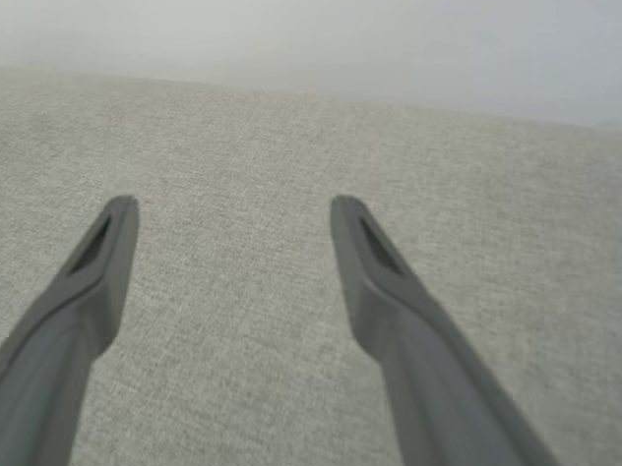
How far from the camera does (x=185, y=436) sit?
0.153m

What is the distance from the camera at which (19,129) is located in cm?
29.7

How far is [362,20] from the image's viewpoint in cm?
44.6

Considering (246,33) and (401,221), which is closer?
(401,221)

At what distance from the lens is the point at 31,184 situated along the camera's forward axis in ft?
0.812

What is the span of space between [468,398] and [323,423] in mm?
97

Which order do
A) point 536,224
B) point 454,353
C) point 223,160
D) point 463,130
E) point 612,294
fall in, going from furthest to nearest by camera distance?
1. point 463,130
2. point 223,160
3. point 536,224
4. point 612,294
5. point 454,353

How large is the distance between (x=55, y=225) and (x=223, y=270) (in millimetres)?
94

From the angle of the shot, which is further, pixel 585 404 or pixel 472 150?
pixel 472 150

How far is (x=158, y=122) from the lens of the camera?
0.302 metres

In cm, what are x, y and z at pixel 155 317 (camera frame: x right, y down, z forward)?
(-6.1, 3.3, 18.5)

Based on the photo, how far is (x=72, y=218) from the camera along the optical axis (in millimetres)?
226

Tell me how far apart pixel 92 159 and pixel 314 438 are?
0.657 feet

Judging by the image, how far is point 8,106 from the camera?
0.330m

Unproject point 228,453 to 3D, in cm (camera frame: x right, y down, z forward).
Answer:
(-2.5, 6.7, 15.0)

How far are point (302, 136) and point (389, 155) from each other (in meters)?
0.053

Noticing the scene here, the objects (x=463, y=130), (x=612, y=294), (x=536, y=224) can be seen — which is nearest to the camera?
(x=612, y=294)

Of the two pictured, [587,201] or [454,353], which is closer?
[454,353]

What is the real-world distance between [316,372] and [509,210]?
120mm

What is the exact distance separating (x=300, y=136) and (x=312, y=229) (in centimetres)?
8.7

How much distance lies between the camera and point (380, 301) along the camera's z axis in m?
0.084

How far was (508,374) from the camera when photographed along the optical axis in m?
0.171

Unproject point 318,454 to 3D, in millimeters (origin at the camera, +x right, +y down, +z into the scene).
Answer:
(1, 66, 151)
